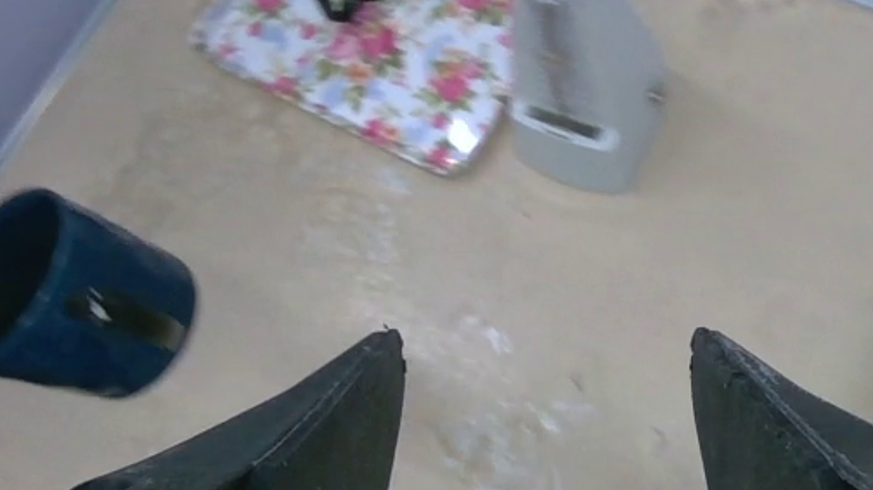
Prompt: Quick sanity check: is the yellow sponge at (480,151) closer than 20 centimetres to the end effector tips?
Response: No yellow sponge in view

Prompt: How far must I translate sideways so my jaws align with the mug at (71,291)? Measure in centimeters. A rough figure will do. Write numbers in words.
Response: Twenty-one centimetres to the left

